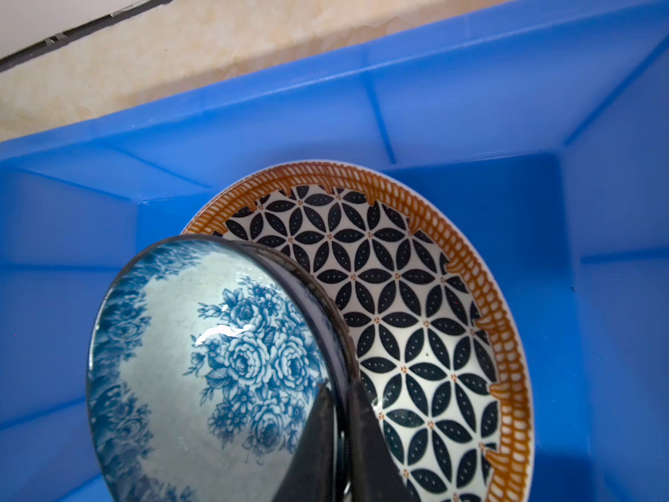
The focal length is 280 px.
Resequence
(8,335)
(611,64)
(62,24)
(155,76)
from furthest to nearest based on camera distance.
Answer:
(62,24) → (155,76) → (8,335) → (611,64)

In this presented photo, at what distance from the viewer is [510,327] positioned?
0.350ft

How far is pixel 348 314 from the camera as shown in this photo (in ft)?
0.53

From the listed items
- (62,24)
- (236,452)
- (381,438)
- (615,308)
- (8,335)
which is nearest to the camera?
(381,438)

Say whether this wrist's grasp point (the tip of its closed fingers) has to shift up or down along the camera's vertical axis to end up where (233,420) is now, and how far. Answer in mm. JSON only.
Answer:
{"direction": "down", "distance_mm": 34}

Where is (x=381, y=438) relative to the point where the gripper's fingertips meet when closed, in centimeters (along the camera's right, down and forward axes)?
(1.1, -0.3, -2.6)

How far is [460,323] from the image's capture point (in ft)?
0.42

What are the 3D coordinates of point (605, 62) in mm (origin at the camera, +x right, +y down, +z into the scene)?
(96, -62, 95)

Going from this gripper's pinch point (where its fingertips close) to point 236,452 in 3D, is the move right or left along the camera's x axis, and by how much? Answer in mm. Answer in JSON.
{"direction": "left", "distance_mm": 48}

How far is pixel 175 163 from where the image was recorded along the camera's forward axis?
0.587 ft

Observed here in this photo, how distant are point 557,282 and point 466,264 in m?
0.08

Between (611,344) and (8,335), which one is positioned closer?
(611,344)

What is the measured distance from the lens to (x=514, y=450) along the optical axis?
10.6 centimetres

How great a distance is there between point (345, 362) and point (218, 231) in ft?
0.38

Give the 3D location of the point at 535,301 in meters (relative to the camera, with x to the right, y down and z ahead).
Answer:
(0.113, 0.026, 0.156)

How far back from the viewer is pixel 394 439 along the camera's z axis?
0.15 m

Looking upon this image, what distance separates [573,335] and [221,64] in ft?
1.06

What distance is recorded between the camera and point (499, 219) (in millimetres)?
165

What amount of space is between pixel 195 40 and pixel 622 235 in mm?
349

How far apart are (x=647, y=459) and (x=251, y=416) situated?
165 millimetres

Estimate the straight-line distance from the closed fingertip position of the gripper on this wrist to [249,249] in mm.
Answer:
56

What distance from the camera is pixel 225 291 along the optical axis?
143mm

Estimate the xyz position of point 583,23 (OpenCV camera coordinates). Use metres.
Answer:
(0.075, -0.064, 0.080)

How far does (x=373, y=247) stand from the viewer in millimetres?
155

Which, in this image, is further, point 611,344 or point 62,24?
point 62,24

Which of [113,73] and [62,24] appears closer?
[113,73]

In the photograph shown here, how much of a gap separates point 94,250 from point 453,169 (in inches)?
11.10
